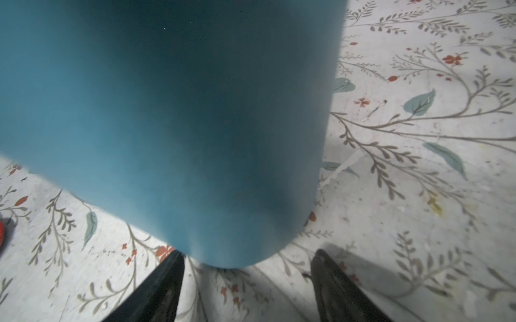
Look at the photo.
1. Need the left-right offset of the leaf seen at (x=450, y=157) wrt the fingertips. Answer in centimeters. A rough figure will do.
Probably 13 centimeters right.
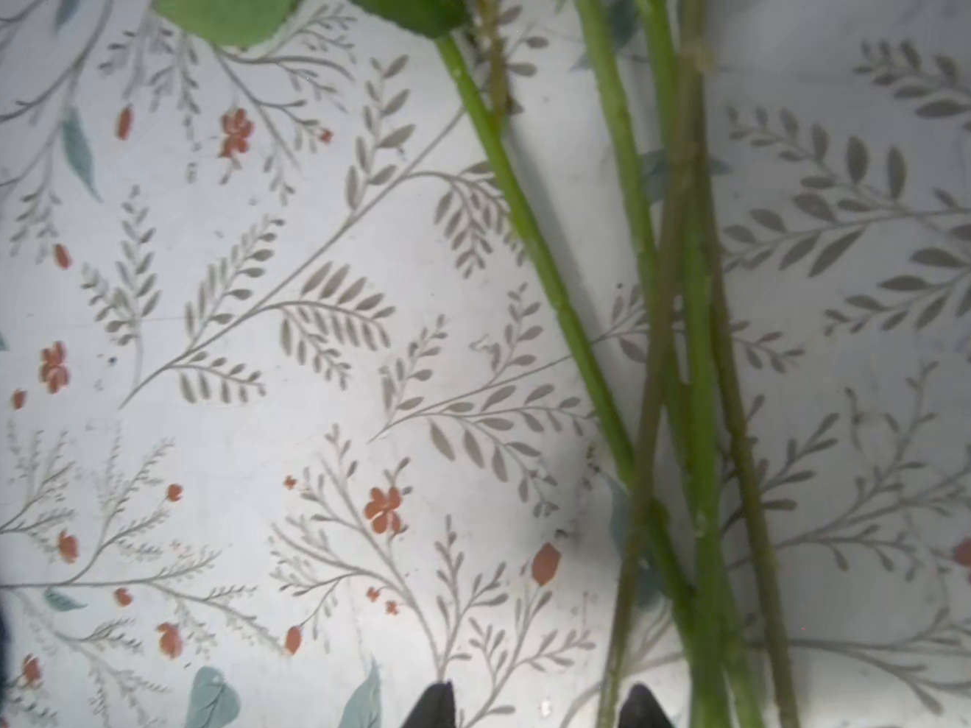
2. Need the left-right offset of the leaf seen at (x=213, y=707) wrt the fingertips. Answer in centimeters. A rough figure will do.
Probably 10 centimeters left.
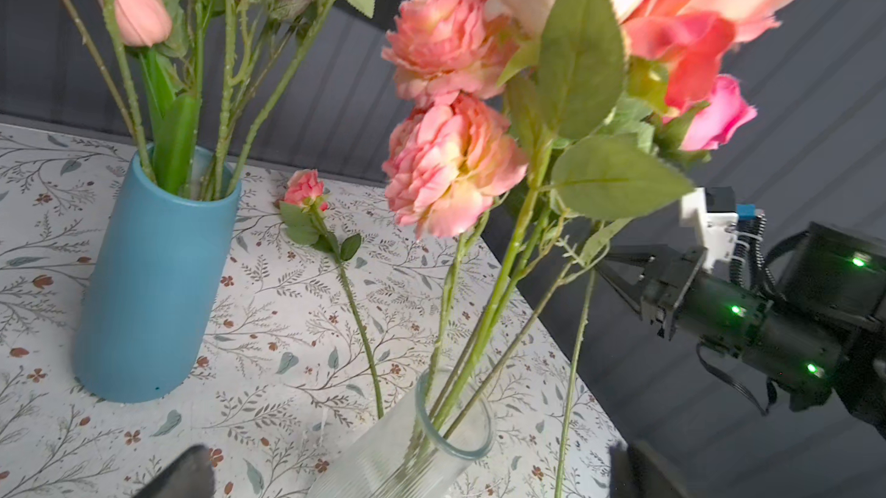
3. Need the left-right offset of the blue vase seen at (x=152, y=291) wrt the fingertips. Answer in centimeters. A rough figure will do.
Probably 19 centimeters left.
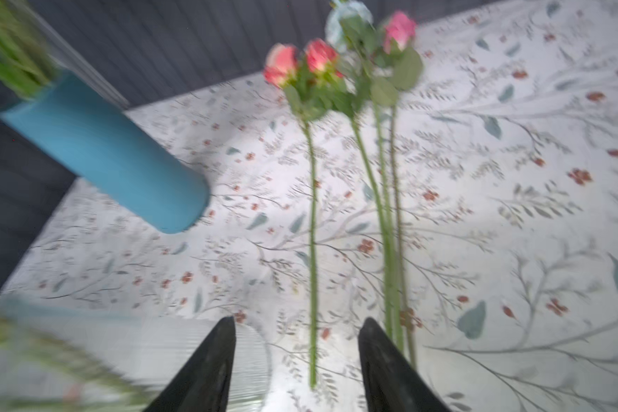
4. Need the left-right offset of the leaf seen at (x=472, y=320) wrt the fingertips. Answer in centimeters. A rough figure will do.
Probably 15 centimeters right.
